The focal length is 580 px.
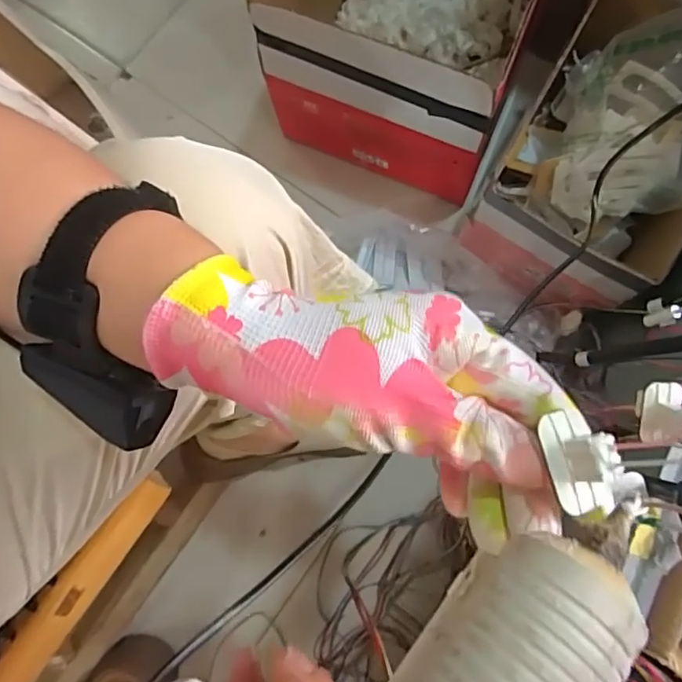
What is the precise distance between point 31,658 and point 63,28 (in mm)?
787

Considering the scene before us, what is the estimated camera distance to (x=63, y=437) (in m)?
0.332

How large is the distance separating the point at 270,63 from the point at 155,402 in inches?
18.00

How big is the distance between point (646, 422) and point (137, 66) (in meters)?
0.797

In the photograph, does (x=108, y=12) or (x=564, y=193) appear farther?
(x=108, y=12)

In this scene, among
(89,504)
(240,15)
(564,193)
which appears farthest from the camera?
(240,15)

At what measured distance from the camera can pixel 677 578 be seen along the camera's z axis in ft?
1.266

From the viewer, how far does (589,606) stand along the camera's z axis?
0.147m

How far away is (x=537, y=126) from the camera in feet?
2.100

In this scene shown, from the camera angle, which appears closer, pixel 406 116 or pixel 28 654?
pixel 28 654

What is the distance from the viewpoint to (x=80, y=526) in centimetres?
40.3

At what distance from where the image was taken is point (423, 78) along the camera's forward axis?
514mm

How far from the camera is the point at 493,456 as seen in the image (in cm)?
19.3

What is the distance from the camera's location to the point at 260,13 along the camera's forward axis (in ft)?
1.717

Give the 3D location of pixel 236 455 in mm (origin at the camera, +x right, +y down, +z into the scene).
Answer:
(-108, 117, 631)

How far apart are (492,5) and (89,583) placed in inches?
28.69

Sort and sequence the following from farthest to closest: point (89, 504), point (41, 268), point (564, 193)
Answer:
point (564, 193) > point (89, 504) > point (41, 268)

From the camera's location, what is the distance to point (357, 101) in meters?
0.595

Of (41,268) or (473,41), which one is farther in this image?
(473,41)

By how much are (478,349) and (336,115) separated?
0.524 metres

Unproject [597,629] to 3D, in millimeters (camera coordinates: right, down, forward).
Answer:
(63, 69, 146)

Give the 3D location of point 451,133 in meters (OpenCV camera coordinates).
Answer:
(0.114, -0.213, 0.573)

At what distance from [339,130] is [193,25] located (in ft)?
0.932
